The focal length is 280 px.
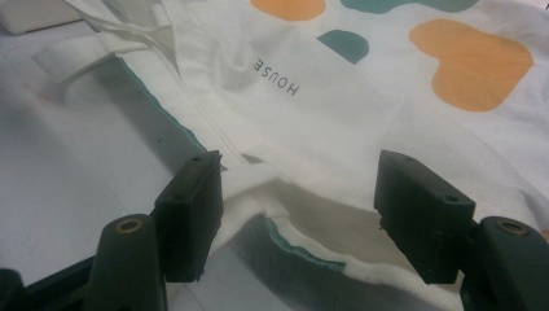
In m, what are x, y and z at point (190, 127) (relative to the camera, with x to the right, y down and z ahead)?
(-0.051, -0.017, 0.173)

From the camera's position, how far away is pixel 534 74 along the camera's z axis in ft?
0.765

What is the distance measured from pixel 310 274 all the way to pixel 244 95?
147 mm

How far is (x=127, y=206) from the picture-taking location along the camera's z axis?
0.165 metres

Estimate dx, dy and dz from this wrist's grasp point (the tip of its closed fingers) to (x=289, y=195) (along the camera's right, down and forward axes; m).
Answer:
(-0.002, 0.011, 0.015)

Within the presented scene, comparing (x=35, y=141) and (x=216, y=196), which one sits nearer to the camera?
(x=216, y=196)

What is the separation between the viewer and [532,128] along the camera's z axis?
207 millimetres

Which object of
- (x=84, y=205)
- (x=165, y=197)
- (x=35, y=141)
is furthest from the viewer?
(x=35, y=141)

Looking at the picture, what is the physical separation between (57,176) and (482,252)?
0.711ft

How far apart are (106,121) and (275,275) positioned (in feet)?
0.559

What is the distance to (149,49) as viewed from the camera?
0.717 ft

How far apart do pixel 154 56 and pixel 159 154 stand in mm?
79

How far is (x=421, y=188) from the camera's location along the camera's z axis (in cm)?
7.6

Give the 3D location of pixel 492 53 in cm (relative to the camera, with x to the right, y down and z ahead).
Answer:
(19.8, -9.2, 25.3)

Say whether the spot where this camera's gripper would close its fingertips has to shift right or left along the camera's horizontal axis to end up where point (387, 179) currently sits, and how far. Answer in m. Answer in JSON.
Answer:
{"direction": "right", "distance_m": 0.029}

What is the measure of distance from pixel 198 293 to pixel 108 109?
0.543 feet

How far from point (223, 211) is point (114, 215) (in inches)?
3.87

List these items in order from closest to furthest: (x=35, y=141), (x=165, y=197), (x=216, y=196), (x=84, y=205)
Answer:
1. (x=165, y=197)
2. (x=216, y=196)
3. (x=84, y=205)
4. (x=35, y=141)

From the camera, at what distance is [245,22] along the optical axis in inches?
10.07

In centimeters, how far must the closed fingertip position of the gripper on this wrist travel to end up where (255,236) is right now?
6.1

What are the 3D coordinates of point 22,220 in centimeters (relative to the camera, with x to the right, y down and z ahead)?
(-14.0, 3.7, 15.6)

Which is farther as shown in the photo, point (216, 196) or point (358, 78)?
point (358, 78)

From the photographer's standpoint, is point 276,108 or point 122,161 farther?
point 276,108

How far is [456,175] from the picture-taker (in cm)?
13.2

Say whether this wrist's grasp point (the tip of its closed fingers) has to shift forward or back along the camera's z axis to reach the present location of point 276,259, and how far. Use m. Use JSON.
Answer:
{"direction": "forward", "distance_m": 0.035}

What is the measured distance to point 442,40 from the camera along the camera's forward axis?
0.892 feet

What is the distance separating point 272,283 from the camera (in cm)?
14.0
